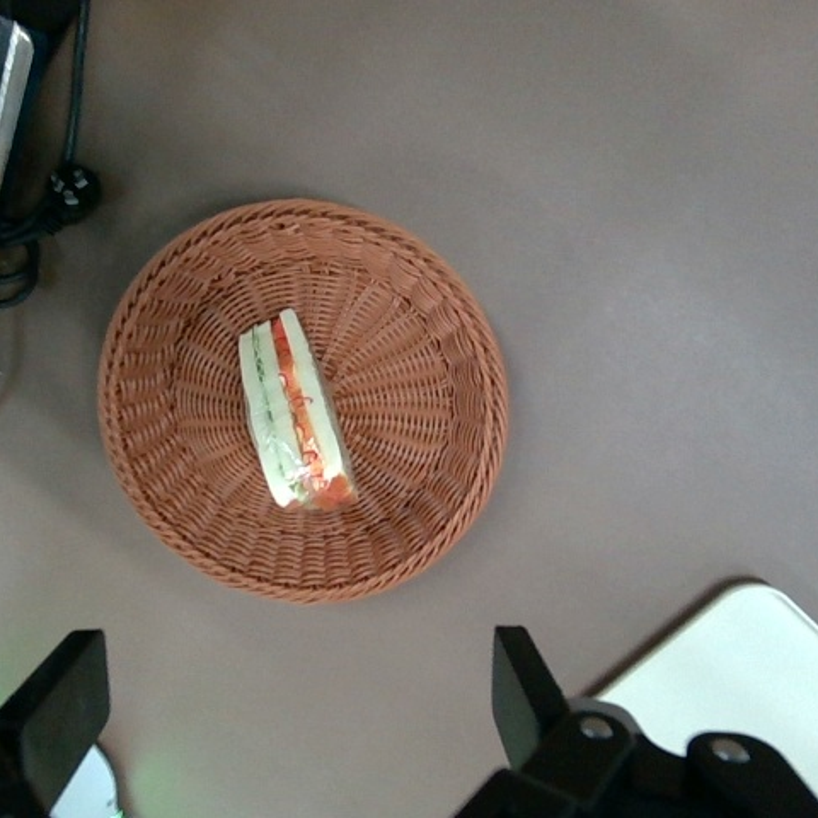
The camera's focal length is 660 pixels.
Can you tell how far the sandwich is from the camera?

423 mm.

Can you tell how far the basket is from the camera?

505 mm.

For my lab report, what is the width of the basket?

287 mm.

